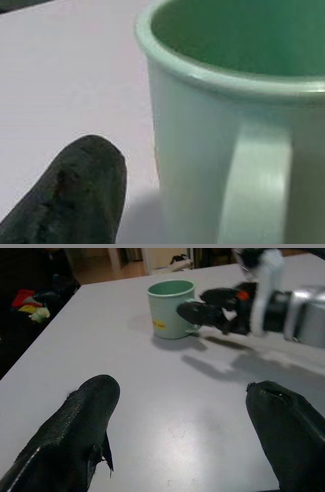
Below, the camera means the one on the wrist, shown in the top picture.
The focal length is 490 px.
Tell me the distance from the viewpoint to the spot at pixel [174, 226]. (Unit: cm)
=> approximately 15.6 centimetres
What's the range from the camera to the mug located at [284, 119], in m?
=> approximately 0.111 metres
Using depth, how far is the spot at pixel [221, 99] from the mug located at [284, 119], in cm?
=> approximately 1.5 centimetres
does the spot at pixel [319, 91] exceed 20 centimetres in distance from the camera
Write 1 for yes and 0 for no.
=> 0
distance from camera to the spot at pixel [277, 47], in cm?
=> approximately 18.6 centimetres
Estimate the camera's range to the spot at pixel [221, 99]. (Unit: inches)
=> approximately 4.5 inches
